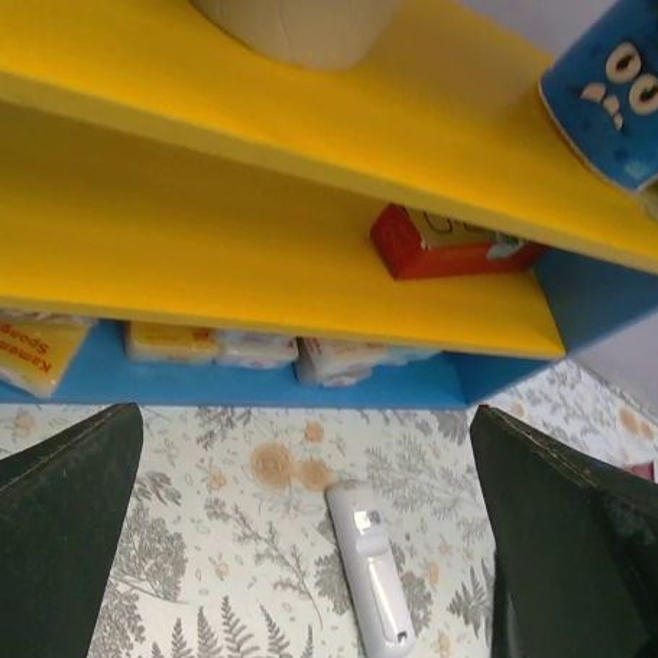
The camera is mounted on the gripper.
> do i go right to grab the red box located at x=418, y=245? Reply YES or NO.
YES
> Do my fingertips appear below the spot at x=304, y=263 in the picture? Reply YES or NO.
YES
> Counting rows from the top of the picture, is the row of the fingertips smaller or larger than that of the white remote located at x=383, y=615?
smaller
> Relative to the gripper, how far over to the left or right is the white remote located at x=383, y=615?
right 57 millimeters
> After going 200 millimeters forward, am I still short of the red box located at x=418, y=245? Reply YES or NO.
YES
